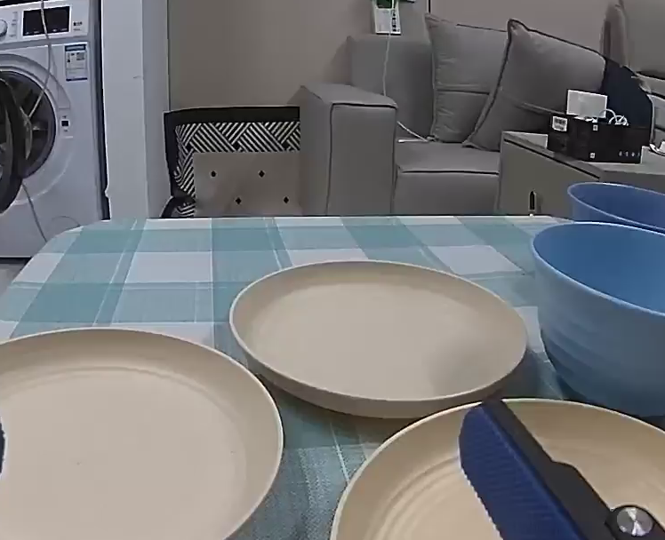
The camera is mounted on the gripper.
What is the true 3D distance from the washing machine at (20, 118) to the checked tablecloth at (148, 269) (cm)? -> 105.5 cm
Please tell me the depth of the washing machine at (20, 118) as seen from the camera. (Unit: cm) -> 121.7 cm
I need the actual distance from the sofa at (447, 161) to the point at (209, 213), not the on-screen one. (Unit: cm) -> 102.6 cm
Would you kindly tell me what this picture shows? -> It shows a table set with plates and bowls in a home, seen from a camera beside a gripper, with a sofa and a washing machine in the background.
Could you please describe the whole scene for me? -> Beige plates and blue bowls sit on a table covered with a checked cloth, with part of a blue and black gripper reaching in from the lower right. Behind the table are a chair with a patterned back and a grey sofa with cushions. A white washing machine stands at the left, and a black box rests on a cabinet at the right.
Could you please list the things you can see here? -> Plates, bowls, a checked tablecloth, a chair, a sofa with cushions, a washing machine, a cabinet, a black box and part of a gripper.
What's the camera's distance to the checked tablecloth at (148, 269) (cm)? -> 47.8 cm
